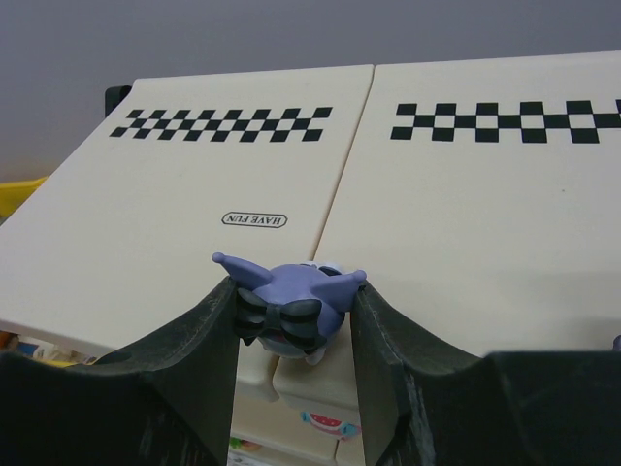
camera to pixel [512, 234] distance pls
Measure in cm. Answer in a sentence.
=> From the viewpoint of this photo, pixel [512, 234] is 17.4 centimetres away.
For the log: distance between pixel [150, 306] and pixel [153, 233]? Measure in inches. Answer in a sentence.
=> Going straight from pixel [150, 306] to pixel [153, 233] covers 2.1 inches.
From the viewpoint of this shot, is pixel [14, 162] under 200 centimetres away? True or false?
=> True
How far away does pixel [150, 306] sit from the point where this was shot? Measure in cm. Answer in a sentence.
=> Along the camera's viewing axis, pixel [150, 306] is 19.2 centimetres out.
